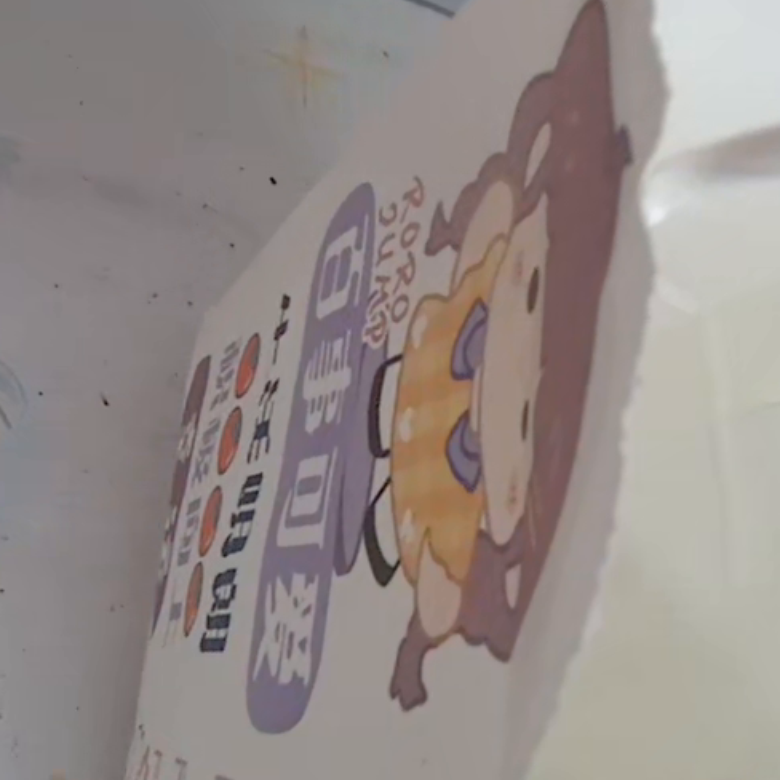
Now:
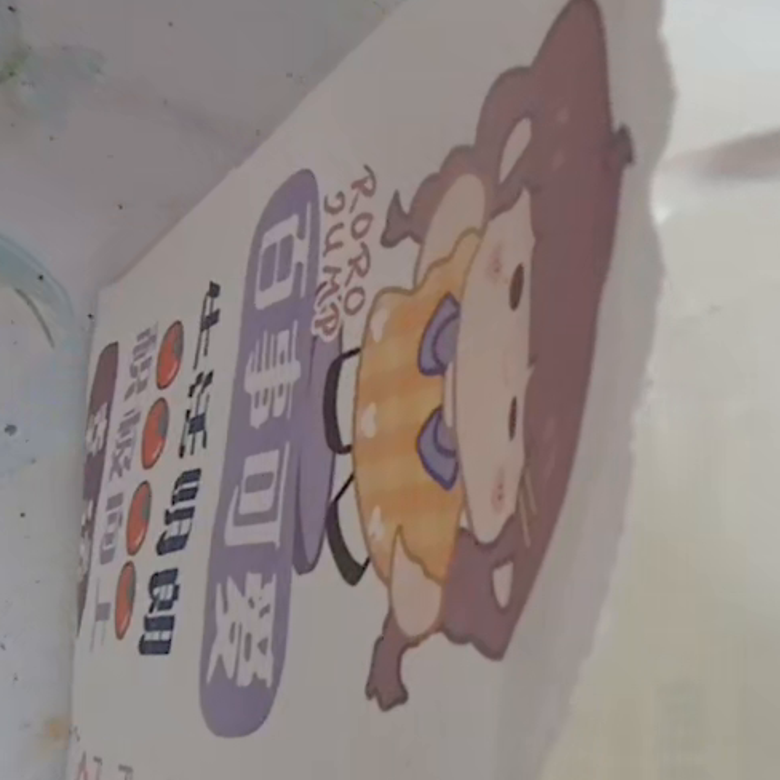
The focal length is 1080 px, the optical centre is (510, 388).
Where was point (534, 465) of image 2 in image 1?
moved
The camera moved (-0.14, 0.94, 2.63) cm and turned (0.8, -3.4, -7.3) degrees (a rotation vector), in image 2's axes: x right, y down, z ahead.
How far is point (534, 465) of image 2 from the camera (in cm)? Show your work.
Same point in image 1: it moved, so can't triangulate
Depth ≈ 10.7 cm
